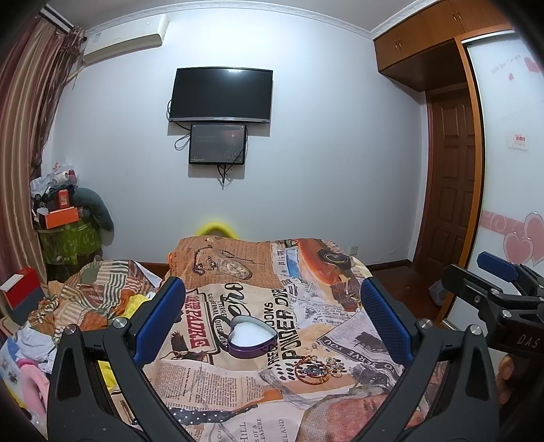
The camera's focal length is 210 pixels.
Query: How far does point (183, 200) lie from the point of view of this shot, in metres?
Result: 1.46 metres
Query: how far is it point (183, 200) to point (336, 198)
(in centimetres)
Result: 123 centimetres
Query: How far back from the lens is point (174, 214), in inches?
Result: 58 inches
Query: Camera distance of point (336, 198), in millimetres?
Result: 1702 millimetres
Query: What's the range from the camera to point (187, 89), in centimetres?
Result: 120 centimetres
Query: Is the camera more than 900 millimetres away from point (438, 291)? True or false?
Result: true
